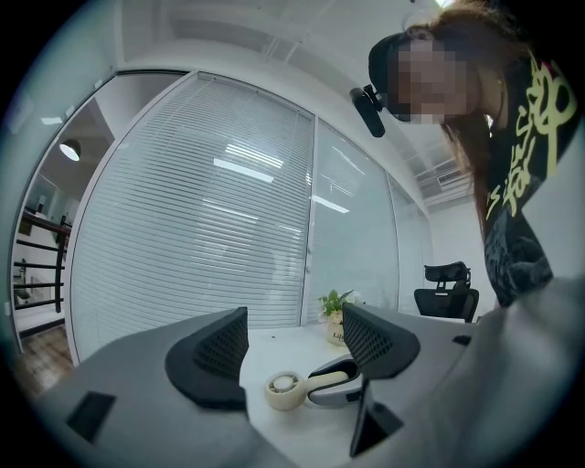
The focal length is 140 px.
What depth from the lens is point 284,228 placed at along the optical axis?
66.8cm

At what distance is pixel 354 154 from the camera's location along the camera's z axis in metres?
1.162

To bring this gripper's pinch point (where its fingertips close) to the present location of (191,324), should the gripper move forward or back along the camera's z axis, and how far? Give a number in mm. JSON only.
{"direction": "back", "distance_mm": 57}

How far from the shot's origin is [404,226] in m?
1.419

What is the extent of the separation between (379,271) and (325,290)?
577 mm

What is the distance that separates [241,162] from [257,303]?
2.229ft

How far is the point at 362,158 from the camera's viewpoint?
1.231 m

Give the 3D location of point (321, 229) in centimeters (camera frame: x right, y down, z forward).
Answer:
(15.3, -2.9, 76.1)

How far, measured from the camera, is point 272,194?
677 mm

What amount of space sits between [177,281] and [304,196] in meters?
0.725

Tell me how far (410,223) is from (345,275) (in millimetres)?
1625

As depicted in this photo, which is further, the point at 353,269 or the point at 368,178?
the point at 368,178

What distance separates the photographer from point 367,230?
0.984m

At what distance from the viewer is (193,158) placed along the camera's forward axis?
20.08 inches

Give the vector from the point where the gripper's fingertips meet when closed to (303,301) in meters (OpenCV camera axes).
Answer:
(0.034, 0.259, 0.500)

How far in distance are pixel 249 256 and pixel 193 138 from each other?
0.667m

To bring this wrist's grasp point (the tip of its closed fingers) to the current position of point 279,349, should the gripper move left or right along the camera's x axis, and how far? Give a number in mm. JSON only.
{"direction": "left", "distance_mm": 54}

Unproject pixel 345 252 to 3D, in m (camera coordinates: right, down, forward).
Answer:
(0.324, 0.110, 0.821)

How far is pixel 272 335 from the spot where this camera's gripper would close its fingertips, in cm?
48.6

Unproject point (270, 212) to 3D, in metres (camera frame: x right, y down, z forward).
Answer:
(-0.115, -0.109, 0.650)

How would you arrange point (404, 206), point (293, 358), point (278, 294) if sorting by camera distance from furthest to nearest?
point (404, 206)
point (278, 294)
point (293, 358)

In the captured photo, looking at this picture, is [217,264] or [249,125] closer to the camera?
[217,264]

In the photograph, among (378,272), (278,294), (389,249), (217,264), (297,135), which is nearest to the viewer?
(217,264)

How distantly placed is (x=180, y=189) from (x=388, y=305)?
158.3cm

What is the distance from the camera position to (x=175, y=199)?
0.450 metres

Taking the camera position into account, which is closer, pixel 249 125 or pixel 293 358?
pixel 293 358

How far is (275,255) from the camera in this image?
2.029 feet
